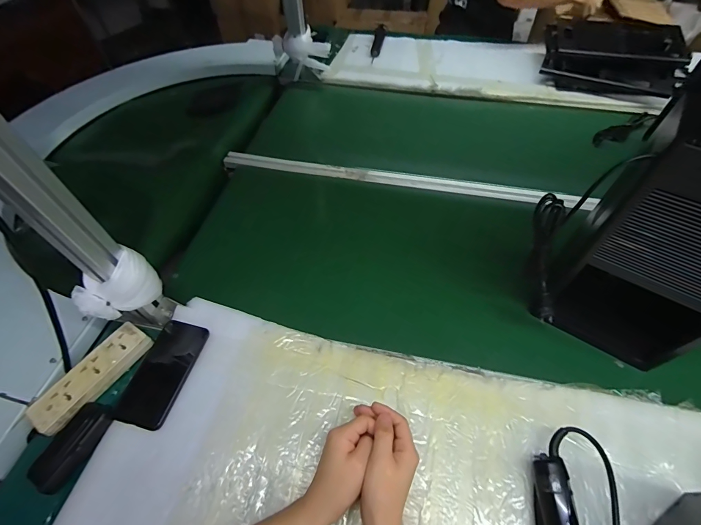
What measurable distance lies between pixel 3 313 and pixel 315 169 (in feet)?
2.216

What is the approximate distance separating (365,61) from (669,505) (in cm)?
127.9

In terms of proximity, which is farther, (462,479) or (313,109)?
(313,109)

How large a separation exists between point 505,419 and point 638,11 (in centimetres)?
184.1

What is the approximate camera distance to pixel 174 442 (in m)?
0.471

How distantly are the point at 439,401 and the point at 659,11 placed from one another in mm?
1910

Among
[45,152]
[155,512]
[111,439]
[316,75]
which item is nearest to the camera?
[155,512]

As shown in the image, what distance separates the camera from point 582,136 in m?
0.953

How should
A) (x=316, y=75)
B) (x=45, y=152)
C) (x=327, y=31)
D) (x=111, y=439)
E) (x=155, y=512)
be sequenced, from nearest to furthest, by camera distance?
(x=155, y=512), (x=111, y=439), (x=45, y=152), (x=316, y=75), (x=327, y=31)

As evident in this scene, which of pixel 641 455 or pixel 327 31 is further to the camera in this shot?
pixel 327 31

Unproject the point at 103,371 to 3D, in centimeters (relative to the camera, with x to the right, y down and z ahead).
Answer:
(-37.0, 16.3, 50.8)

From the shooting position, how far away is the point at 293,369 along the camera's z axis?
0.528m

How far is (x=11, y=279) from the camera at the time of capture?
2.095 ft

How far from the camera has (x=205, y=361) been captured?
533 mm

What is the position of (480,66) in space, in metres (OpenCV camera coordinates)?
(0.439, -0.663, 1.148)

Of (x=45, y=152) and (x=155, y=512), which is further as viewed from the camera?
(x=45, y=152)

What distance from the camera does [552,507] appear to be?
0.401 metres

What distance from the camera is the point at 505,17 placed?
1.315 metres

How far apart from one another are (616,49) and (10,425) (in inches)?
63.39

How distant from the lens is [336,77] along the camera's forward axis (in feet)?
3.631

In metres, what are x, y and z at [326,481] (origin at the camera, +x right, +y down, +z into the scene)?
(-0.028, 0.248, 0.384)

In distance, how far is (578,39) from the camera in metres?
1.035

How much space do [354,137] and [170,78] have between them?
64.6 cm
